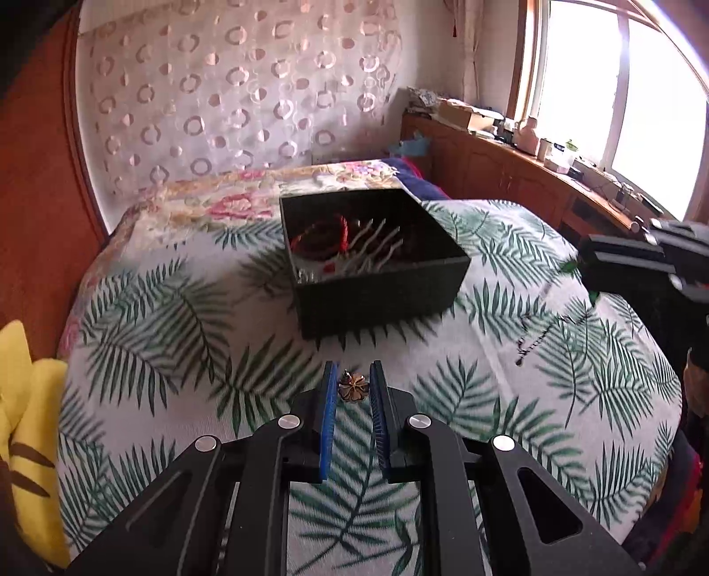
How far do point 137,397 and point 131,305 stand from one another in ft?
0.36

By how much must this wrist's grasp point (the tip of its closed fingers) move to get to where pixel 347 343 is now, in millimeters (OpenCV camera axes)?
(-5, -4, 68)

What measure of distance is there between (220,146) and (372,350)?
1.99 m

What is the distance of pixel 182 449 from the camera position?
0.13m

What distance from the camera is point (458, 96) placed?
154.0 centimetres

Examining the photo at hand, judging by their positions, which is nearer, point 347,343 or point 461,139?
point 347,343

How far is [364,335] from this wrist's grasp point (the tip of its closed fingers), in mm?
75

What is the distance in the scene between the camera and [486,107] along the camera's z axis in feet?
4.91

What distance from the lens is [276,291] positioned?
0.760 ft

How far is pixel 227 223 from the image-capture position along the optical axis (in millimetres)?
847

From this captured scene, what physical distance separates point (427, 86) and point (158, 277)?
7.970 feet

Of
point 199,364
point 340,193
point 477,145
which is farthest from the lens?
point 477,145

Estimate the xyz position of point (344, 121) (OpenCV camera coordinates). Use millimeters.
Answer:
(-71, -1357, 1730)

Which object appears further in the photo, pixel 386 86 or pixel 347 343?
pixel 386 86

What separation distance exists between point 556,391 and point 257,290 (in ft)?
0.90

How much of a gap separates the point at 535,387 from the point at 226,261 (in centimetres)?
31.0

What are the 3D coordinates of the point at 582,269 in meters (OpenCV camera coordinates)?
(0.103, -0.015, 0.090)

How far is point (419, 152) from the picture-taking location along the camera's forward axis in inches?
65.42

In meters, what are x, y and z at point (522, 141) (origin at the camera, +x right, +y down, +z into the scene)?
(1.033, -0.984, 1.215)

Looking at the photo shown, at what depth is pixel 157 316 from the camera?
0.20 metres

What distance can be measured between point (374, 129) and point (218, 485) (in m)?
2.28

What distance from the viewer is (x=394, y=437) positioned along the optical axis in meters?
0.07

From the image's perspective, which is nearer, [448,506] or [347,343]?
[448,506]

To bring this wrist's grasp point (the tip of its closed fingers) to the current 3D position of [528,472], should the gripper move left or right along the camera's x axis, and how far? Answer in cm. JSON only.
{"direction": "right", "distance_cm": 4.7}

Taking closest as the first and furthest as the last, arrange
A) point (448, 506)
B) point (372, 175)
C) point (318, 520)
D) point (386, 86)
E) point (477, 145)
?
point (448, 506) < point (318, 520) < point (372, 175) < point (477, 145) < point (386, 86)

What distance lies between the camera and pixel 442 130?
5.073 ft

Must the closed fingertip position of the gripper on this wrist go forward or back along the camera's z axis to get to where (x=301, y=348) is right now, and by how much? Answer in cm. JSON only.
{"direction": "forward", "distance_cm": 6.3}
